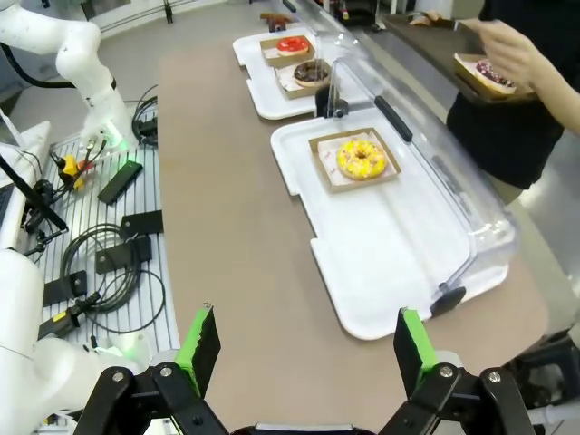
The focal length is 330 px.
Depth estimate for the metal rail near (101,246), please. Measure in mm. 731 mm
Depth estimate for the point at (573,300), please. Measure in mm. 1274 mm
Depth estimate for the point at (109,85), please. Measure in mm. 802 mm
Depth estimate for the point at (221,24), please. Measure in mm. 2994 mm
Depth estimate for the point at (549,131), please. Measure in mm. 511 mm
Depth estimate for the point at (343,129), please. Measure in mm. 676 mm
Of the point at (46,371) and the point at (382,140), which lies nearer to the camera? The point at (46,371)
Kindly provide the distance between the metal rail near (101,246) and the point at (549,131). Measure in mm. 1063 mm
